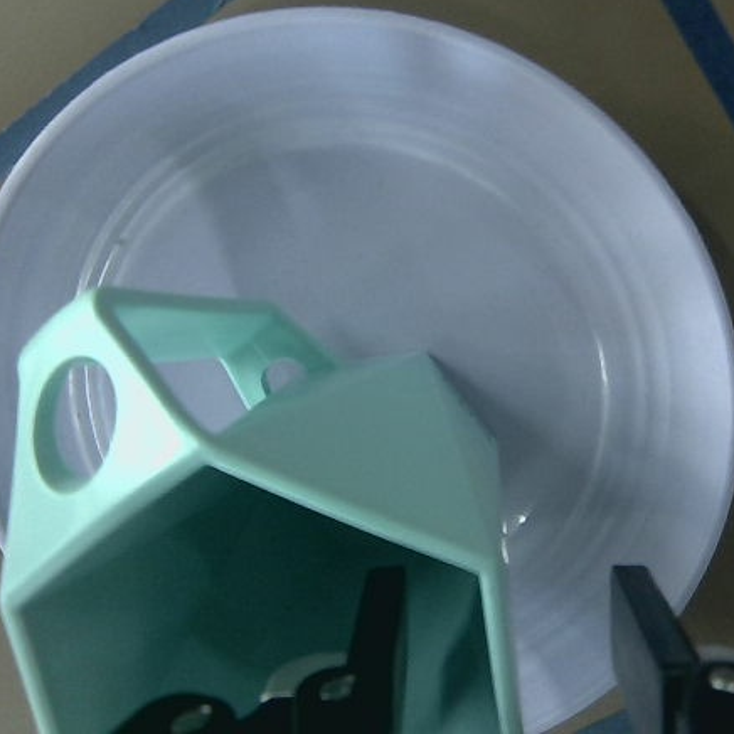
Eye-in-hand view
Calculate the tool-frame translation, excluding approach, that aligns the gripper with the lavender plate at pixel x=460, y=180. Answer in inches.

left by 0.4 in, then up by 3.6 in

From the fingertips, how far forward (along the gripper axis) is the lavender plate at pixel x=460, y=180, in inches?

2.0 in

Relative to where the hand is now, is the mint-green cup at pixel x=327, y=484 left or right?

left

